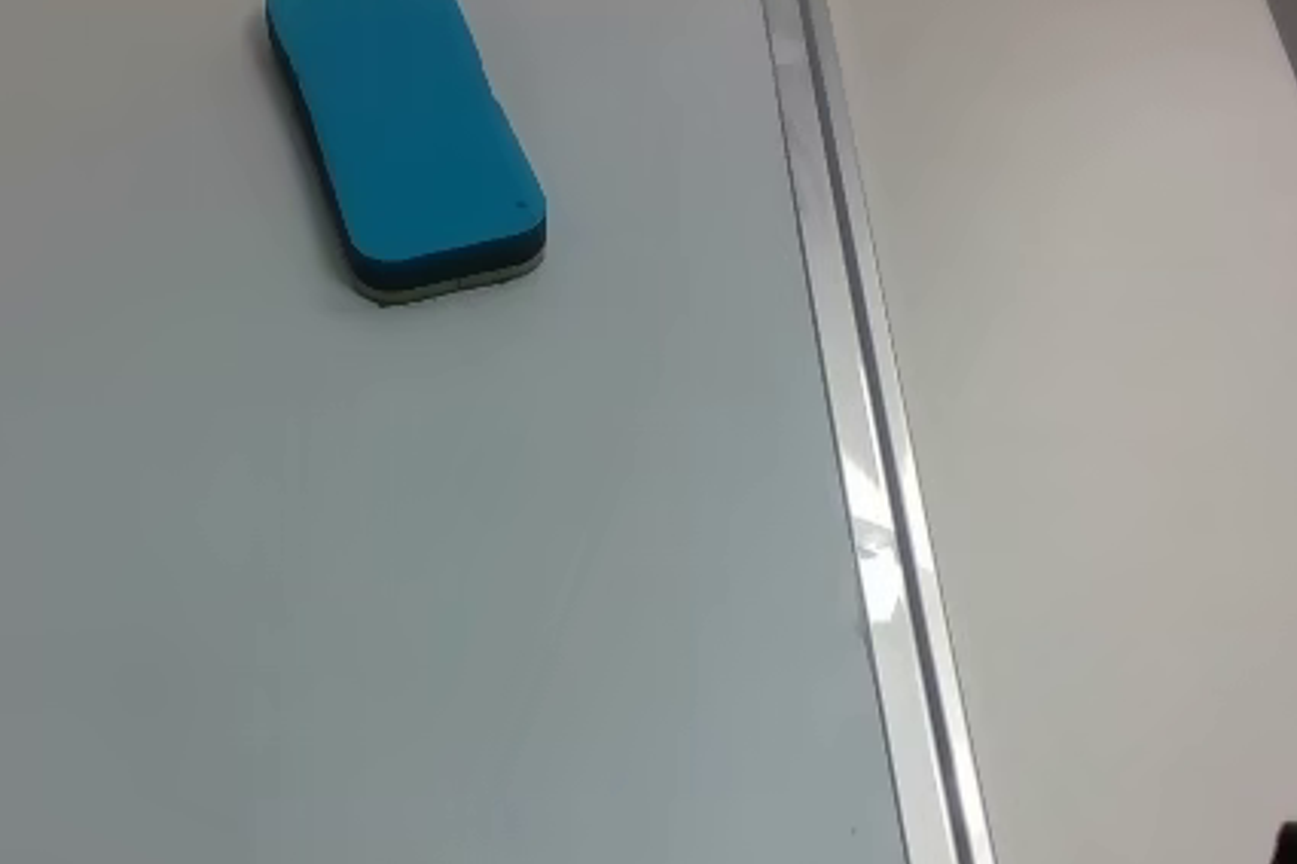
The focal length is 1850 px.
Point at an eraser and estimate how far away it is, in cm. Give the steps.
Location: (407, 123)
Opposite edges: (314, 155), (492, 93)
Apparent size = √((492 - 314)² + (155 - 93)²) = 188 px
True size ≈ 5.2 cm
Distance = focal length · true size / apparent size = 1850 · 5.2 / 188 = 51.2 cm
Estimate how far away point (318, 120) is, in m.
0.492
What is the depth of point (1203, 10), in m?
0.587
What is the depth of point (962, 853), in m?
0.416
